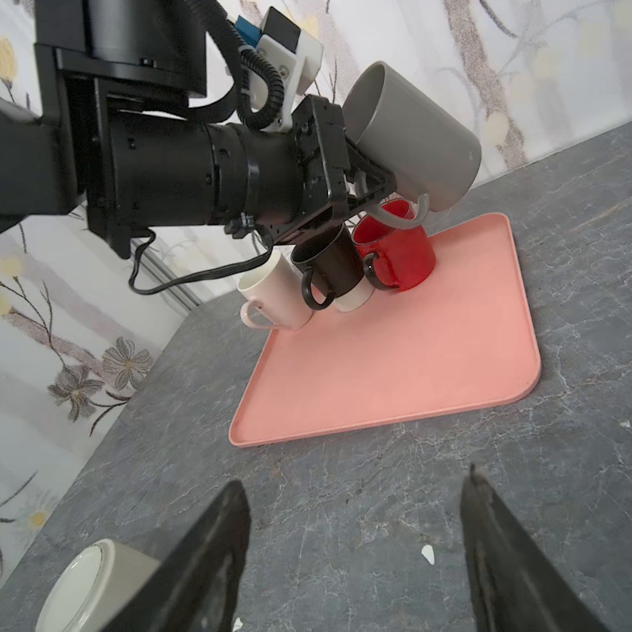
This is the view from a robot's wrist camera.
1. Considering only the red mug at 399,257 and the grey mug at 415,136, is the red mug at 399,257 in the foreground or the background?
The background
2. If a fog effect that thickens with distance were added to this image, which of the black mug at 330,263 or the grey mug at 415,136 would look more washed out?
The black mug
